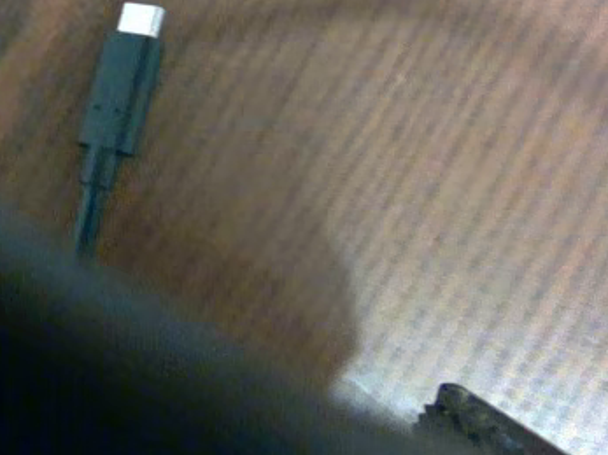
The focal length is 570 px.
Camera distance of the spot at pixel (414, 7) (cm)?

around 12.7 cm

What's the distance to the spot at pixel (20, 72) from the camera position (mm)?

around 104 mm

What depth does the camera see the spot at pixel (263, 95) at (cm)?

around 11.8 cm

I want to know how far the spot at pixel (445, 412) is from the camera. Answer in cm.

around 12.4 cm

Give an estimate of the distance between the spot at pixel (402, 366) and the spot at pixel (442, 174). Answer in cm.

around 4.2 cm

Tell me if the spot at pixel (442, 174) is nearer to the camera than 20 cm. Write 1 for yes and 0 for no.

1

